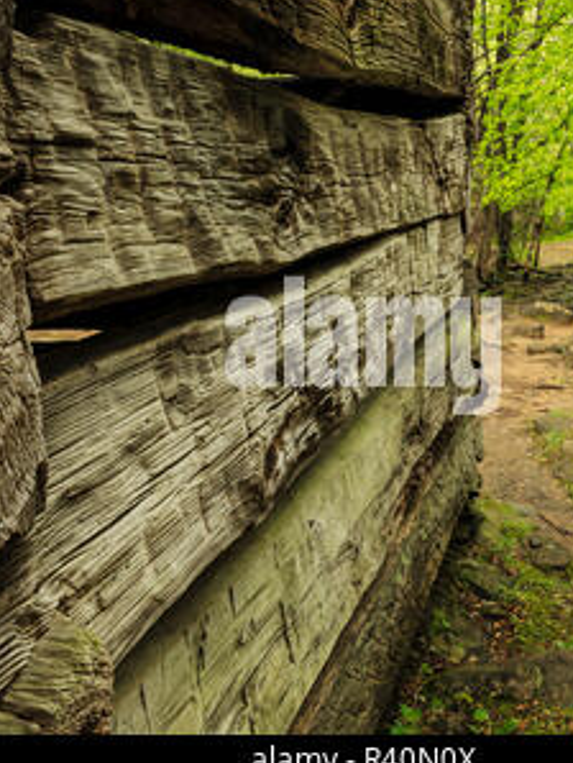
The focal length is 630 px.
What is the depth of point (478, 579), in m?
4.254
